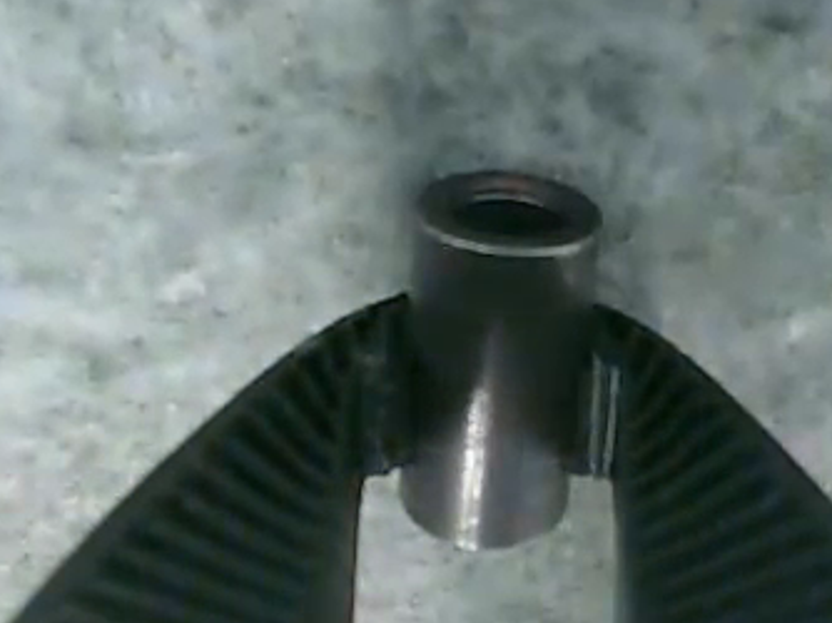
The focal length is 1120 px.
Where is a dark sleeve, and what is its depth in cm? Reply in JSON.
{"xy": [501, 267], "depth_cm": 10.5}
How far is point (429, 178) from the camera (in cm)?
12.2
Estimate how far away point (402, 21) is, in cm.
11.4
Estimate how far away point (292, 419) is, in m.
0.104
